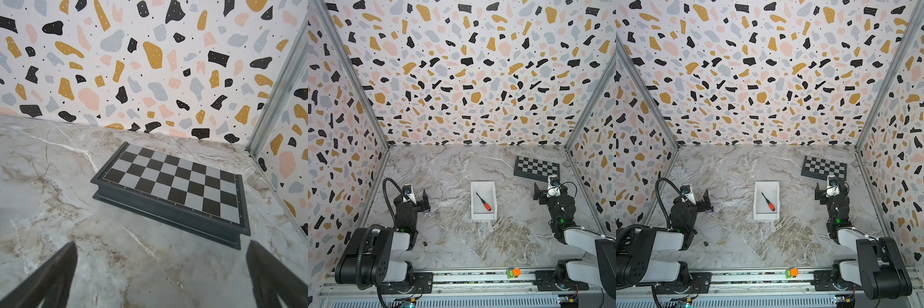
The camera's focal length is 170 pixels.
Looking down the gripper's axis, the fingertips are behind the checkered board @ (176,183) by 18 centimetres.
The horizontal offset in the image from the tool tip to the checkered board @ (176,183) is 2 centimetres to the right.
